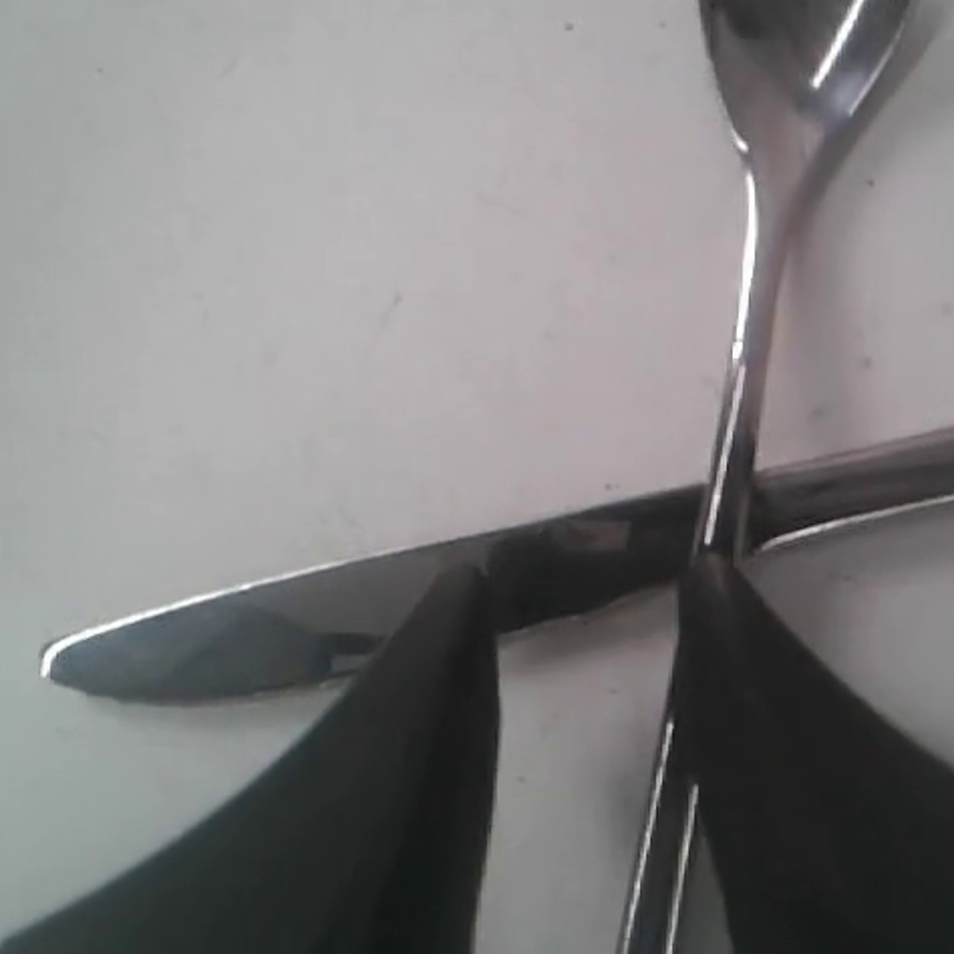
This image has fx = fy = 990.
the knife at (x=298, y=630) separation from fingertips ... 37mm
